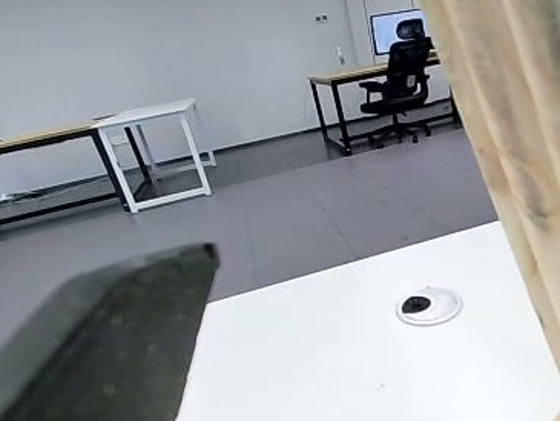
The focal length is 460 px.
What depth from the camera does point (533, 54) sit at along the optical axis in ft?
0.382

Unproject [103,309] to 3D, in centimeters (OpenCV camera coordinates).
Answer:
(-2.4, 1.4, 6.8)

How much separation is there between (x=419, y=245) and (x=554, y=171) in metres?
0.388

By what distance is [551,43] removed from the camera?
0.113 metres

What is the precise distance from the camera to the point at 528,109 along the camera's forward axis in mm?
124

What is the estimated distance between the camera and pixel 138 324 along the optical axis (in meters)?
0.073

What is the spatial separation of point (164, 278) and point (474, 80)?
10.5cm

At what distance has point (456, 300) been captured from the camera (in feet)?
1.287

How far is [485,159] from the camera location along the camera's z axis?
5.82 inches

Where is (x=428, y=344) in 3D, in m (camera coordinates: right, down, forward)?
(0.117, 0.107, 0.350)

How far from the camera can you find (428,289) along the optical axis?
421 mm

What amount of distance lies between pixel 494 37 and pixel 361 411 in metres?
0.258

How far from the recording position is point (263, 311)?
1.512 ft

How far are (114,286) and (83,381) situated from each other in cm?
1.4

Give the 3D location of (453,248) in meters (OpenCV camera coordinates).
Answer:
(0.188, 0.040, 0.480)

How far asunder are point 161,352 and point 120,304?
1.4 centimetres

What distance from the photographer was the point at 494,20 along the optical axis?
12.0 centimetres

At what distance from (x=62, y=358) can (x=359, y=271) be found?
44.0 cm
